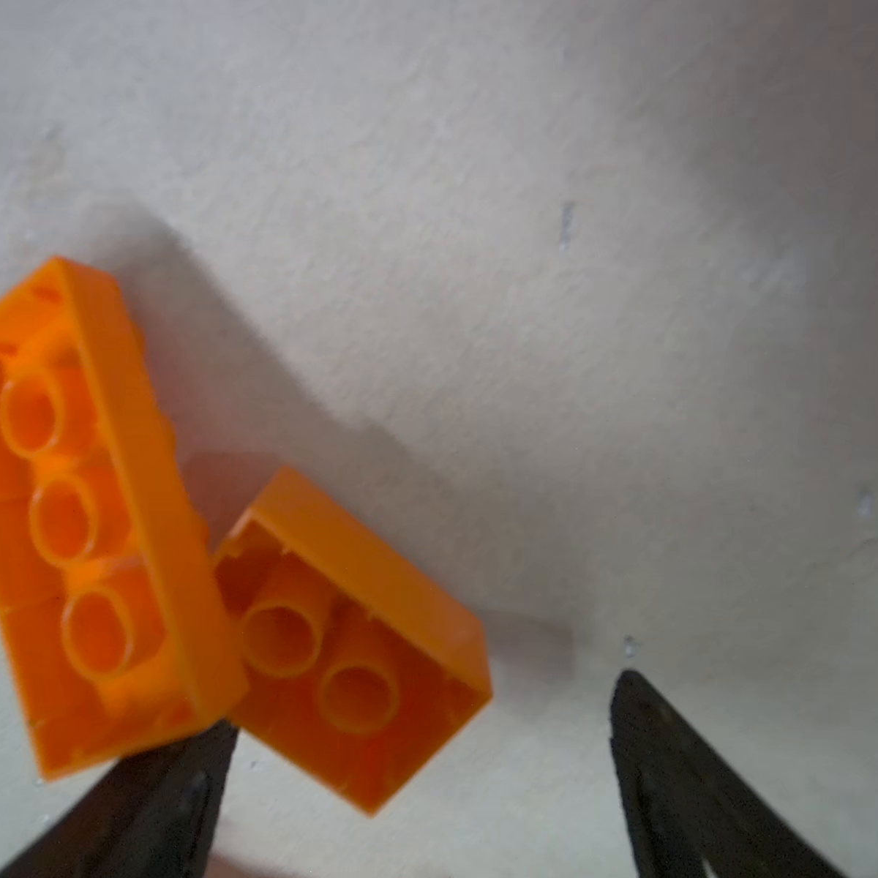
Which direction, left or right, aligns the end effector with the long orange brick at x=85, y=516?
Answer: Left.
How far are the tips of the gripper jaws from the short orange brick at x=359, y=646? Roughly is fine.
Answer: About 1 inch.
